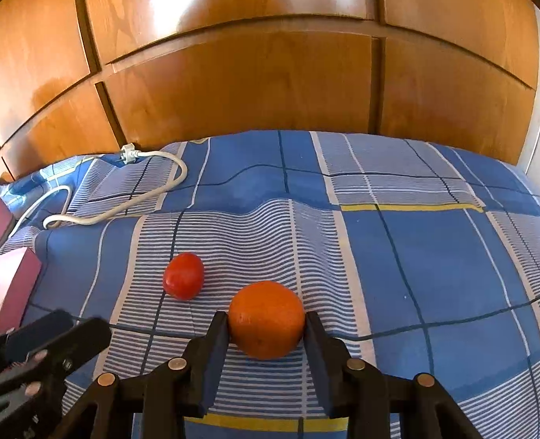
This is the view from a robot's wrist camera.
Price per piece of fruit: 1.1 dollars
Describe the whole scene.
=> A gripper holds a round orange fruit above a bed with a blue patterned cover. A smaller red, round item and a pale cable lie on the cover, and a brown wooden headboard stands behind them. Part of a pink object shows at the left edge.
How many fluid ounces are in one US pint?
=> 16 fluid ounces
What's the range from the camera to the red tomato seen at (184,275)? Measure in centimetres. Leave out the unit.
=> 14
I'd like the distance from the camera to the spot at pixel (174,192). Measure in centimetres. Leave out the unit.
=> 24
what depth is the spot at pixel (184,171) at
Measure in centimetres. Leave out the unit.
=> 26
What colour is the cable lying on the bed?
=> The cable is white.
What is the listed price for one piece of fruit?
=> 1.1 dollars
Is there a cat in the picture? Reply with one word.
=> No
